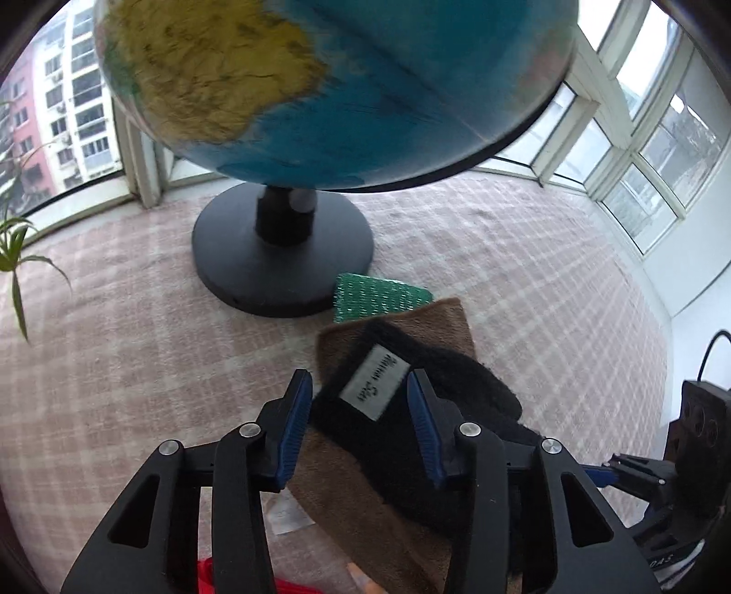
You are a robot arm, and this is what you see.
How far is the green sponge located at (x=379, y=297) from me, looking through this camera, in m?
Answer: around 0.22 meters
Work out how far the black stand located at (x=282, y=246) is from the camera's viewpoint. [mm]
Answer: around 235 millimeters
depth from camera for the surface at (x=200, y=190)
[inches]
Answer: around 10 inches
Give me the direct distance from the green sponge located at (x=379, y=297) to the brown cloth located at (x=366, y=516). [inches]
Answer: around 6 inches
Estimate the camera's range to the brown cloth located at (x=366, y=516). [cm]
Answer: around 12 centimeters
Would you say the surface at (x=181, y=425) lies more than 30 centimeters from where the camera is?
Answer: no
